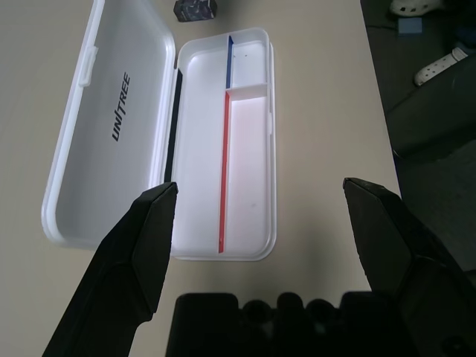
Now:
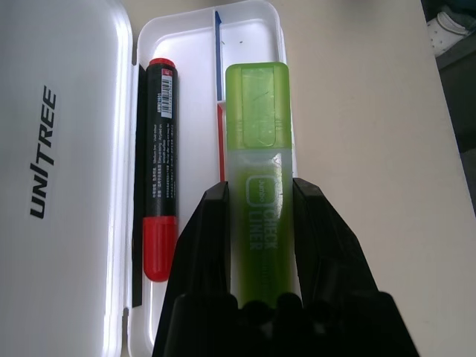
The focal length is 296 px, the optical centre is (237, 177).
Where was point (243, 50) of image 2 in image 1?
[247, 60]
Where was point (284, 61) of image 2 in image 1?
[272, 64]
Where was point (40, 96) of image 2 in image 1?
[122, 76]
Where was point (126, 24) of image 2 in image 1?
[172, 44]
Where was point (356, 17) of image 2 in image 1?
[323, 38]
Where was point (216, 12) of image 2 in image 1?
[230, 36]
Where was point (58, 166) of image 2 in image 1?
[127, 116]
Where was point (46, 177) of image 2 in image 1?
[121, 120]
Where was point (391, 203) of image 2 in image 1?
[338, 154]
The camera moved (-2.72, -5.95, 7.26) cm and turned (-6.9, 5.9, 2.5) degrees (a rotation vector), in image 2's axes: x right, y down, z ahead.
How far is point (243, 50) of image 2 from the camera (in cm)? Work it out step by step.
In image 1: (247, 60)
Lens distortion: small
Without the rotation = (247, 60) rotated by (6.9, -5.9, -2.5) degrees = (210, 16)
Parallax in y = 16 - 50 = -34 px
Pixels from centre = 16 - 177 = -161 px
Depth = (focal length * move down - pixels from centre * move ahead) / parallax = (296 * (-5.95) - (-161) * 7.26) / (-34) = (-1761.2 - (-1168.86)) / (-34) = -592.34 / (-34) = 17.4 cm
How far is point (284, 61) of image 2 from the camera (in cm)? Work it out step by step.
In image 1: (272, 64)
Lens distortion: small
Without the rotation = (272, 64) rotated by (6.9, -5.9, -2.5) degrees = (236, 21)
Parallax in x = 236 - 284 = -48 px
Pixels from centre = 236 - 237 = -1 px
Depth = (focal length * move right - pixels from centre * move ahead) / parallax = (296 * (-2.72) - (-1) * 7.26) / (-48) = (-805.12 - (-7.26)) / (-48) = -797.86 / (-48) = 16.6 cm
